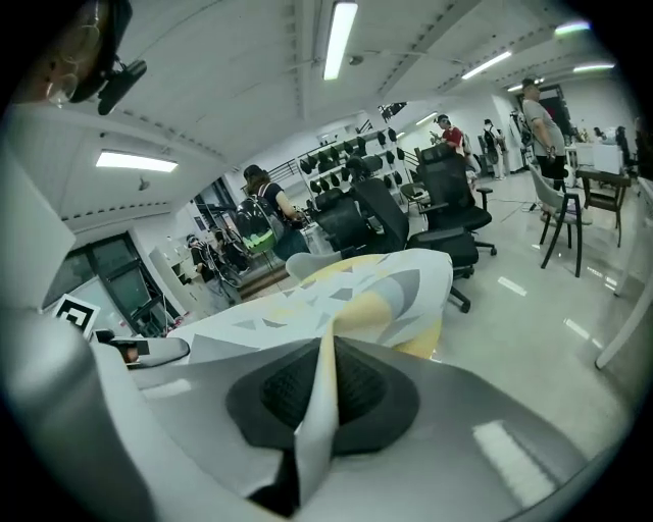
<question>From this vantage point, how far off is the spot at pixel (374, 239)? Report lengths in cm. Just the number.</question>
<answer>158</answer>
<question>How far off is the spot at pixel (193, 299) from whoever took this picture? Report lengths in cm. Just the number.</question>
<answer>235</answer>
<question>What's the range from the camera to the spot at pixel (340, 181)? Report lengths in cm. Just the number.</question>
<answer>259</answer>
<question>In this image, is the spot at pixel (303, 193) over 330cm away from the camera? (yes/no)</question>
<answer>yes</answer>
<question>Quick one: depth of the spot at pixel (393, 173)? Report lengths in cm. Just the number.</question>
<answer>259</answer>
